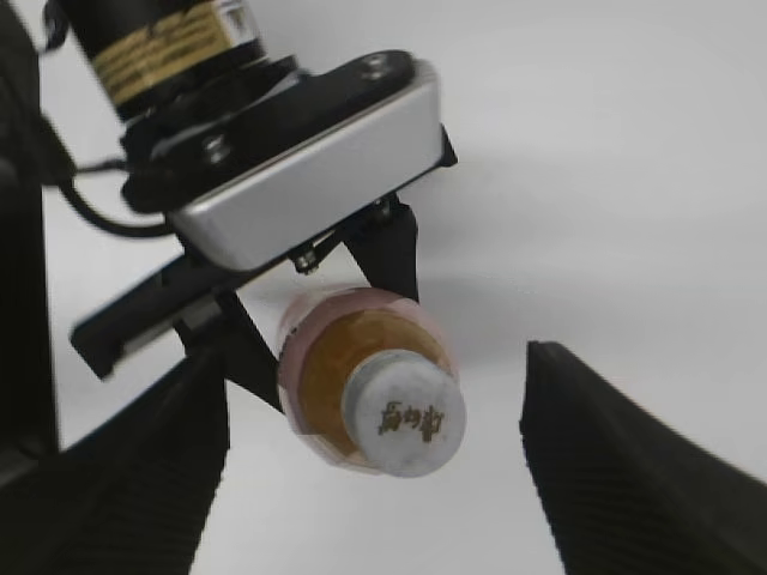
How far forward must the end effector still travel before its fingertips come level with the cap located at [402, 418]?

2.0 centimeters

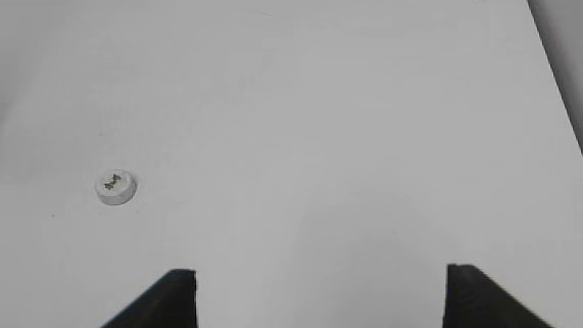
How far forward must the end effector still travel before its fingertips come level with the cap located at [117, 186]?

29.1 centimeters

